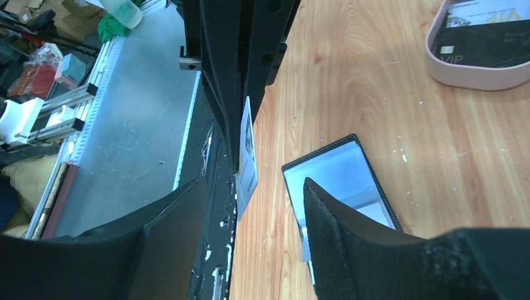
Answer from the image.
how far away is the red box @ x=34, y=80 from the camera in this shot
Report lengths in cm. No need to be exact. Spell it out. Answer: Two hundred ninety-four centimetres.
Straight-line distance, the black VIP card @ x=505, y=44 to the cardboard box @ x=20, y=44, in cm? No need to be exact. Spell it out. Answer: Five hundred thirty-one centimetres.
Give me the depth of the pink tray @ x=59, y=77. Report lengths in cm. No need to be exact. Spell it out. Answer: Two hundred eighty-nine centimetres.
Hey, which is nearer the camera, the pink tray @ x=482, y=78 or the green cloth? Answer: The pink tray.
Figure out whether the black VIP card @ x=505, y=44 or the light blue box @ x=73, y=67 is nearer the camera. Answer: The black VIP card.
